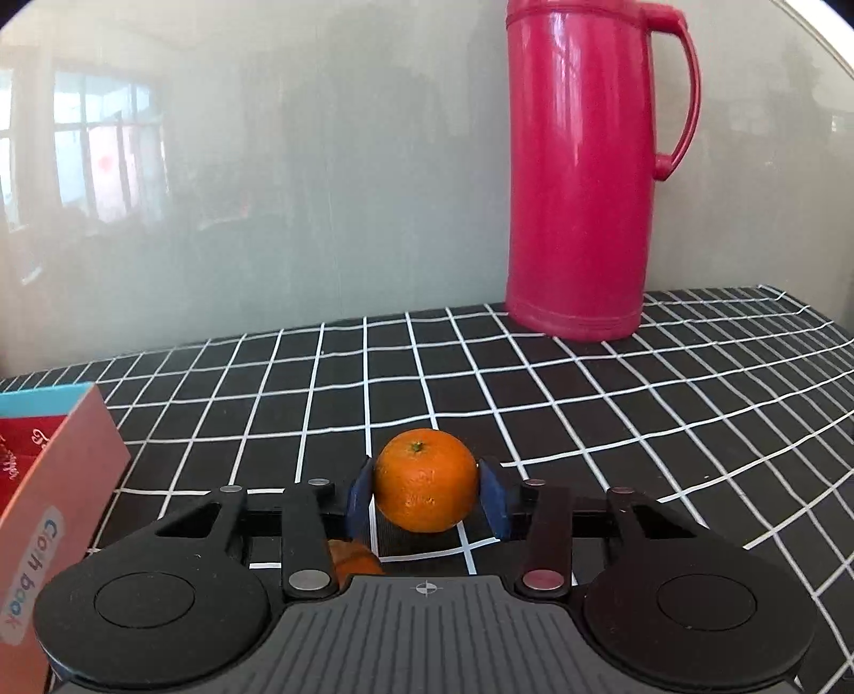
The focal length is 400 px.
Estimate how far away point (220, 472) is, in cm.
19.8
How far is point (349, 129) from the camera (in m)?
0.313
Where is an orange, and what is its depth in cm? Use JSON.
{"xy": [425, 473], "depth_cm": 12.9}
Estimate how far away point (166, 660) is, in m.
0.035
